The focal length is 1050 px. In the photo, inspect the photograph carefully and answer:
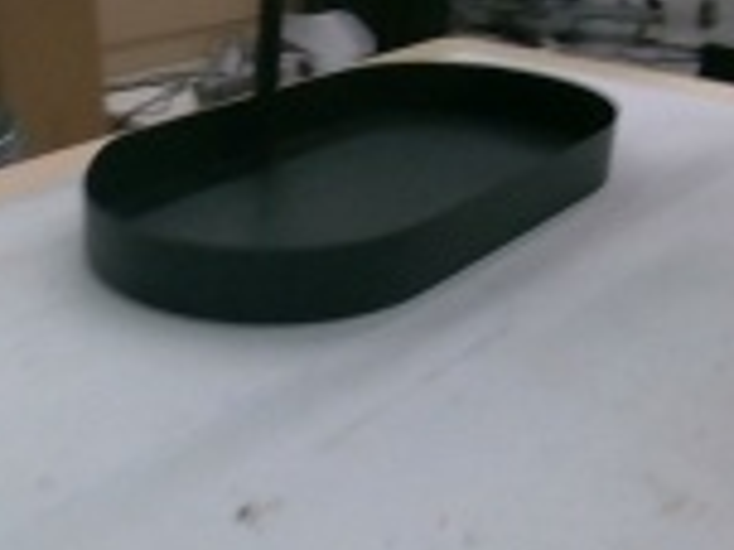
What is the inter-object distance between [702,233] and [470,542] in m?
0.25

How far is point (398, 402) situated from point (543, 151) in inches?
10.55

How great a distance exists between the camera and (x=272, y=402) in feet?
1.07

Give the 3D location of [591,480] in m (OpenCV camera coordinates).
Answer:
(0.063, 0.058, 0.295)

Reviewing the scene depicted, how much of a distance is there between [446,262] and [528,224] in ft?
0.21

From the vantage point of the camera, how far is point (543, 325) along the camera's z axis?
15.04 inches

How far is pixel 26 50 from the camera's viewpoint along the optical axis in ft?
7.36

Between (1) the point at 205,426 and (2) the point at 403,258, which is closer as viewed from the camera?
(1) the point at 205,426

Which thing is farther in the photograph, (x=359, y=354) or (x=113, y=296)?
(x=113, y=296)

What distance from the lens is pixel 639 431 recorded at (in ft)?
1.05

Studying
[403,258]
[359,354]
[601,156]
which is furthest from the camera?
[601,156]

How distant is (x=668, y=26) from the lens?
11.861 ft

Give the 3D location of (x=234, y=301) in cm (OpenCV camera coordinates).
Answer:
(-4.7, 1.0, 36.7)

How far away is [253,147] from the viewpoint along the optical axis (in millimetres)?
525

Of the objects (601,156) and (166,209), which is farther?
(601,156)

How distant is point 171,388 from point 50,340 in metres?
0.06

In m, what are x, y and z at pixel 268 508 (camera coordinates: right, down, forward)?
(-0.027, 0.063, 0.275)

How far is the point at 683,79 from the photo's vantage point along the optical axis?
2.343 feet

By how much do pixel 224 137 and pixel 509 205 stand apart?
150 millimetres

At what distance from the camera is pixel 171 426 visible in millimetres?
309

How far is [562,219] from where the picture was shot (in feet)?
1.57

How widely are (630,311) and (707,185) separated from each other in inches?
6.15

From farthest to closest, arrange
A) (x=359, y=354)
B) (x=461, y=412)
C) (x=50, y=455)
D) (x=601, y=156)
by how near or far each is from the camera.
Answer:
(x=601, y=156), (x=359, y=354), (x=461, y=412), (x=50, y=455)
